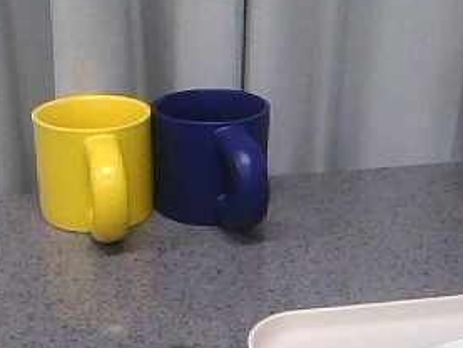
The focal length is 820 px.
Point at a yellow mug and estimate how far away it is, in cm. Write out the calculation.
Pixel: (91, 139)
Edge pixels: (37, 170), (151, 166)
Size in pixels = √((151 − 37)² + (170 − 166)²) = 114 px
Actual size ≈ 8.4 cm
Distance = focal length × actual size / size in pixels = 820 × 8.4 / 114 = 60.4 cm
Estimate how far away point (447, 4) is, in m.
0.65
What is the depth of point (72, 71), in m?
0.64
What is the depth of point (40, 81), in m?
0.67
